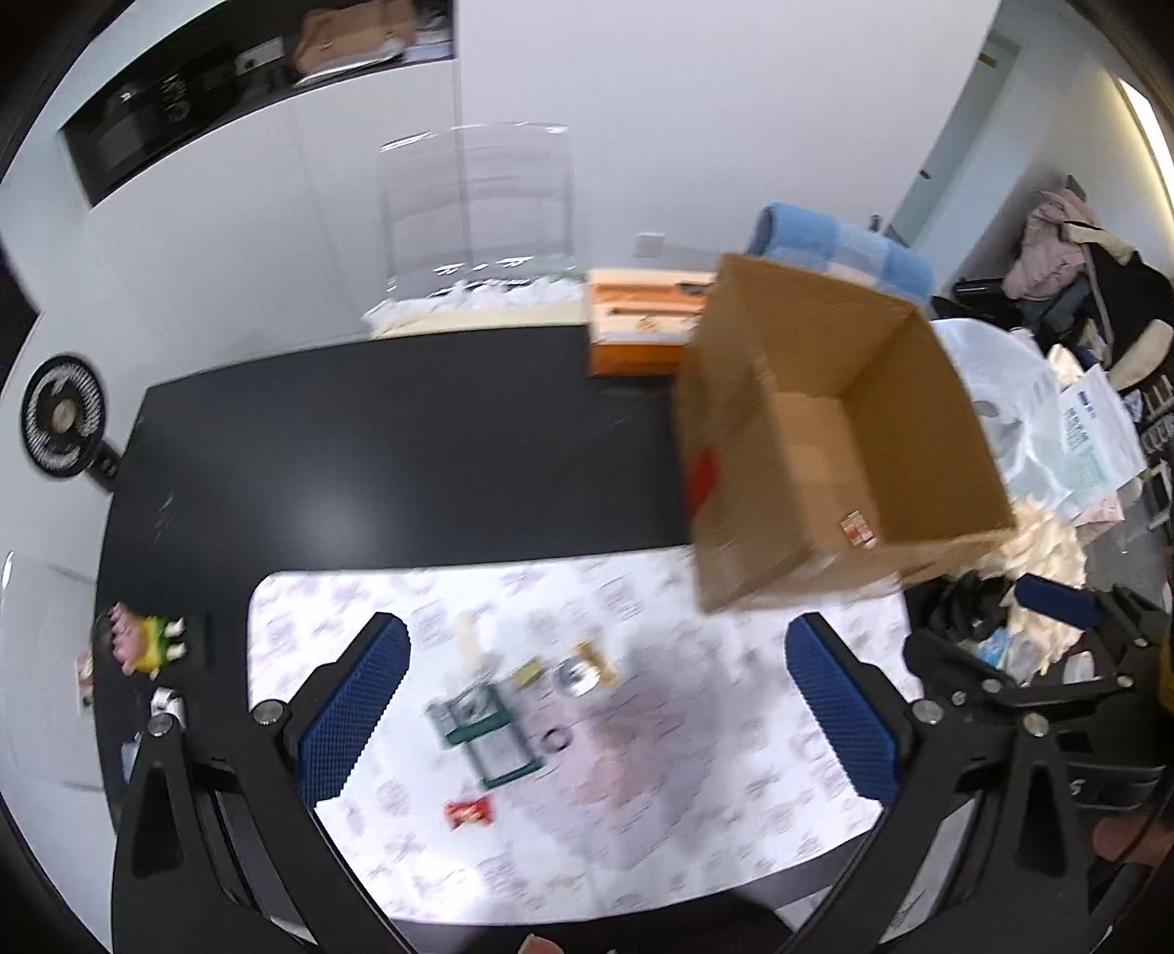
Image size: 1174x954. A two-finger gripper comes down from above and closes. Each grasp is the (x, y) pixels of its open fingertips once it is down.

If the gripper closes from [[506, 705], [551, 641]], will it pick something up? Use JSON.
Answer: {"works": false, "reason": "blocked"}

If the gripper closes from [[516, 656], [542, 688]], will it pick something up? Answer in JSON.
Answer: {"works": true}

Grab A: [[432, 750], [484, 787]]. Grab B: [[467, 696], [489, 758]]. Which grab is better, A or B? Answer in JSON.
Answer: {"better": "B", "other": "misses"}

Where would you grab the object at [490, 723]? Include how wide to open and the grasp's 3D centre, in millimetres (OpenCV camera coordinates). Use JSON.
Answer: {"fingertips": [[473, 709], [491, 743]], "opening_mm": 35, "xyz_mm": [-102, 214, 349]}

